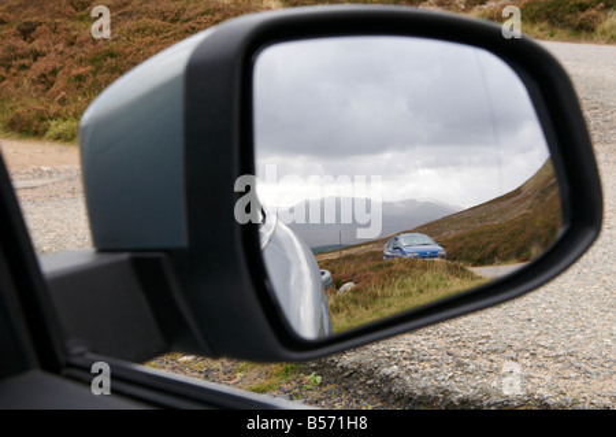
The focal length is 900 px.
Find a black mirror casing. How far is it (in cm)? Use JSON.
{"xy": [221, 154], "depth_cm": 39.4}
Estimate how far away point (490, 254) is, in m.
0.557
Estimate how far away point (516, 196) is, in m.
0.566
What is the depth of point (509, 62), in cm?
57.8
